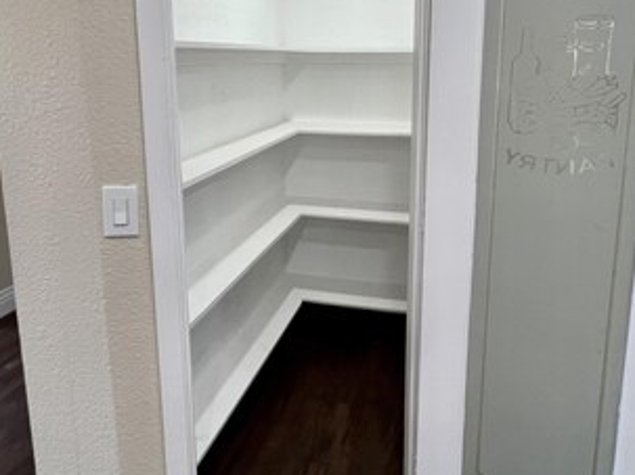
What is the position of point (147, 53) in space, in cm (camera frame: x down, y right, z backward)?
(-44, -40, -115)

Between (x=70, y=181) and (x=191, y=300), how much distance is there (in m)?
0.68

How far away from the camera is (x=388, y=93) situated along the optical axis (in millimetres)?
2813

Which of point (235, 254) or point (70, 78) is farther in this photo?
point (235, 254)

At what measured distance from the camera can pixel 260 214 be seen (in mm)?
2663

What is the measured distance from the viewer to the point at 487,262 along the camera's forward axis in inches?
54.4

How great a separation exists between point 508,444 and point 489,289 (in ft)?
1.53

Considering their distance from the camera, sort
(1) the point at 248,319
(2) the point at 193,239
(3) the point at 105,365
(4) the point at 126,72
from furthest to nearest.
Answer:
(1) the point at 248,319
(2) the point at 193,239
(3) the point at 105,365
(4) the point at 126,72

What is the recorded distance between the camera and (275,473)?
2.08m

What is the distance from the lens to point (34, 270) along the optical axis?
138 centimetres

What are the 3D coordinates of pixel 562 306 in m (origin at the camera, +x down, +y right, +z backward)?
(0.17, 0.65, -1.39)

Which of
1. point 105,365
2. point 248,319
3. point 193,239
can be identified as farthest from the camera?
point 248,319

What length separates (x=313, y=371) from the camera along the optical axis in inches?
106

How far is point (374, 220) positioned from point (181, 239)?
1.55m

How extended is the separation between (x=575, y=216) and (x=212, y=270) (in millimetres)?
1362

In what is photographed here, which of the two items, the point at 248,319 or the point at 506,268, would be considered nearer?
the point at 506,268

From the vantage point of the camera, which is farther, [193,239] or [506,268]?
[193,239]

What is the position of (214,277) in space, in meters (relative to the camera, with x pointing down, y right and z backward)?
(0.13, -0.40, -2.05)

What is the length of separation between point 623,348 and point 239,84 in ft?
5.86

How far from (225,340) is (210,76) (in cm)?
112

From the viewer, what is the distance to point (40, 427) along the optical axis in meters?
1.56

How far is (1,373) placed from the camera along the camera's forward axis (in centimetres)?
268

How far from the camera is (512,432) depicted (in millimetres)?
1540
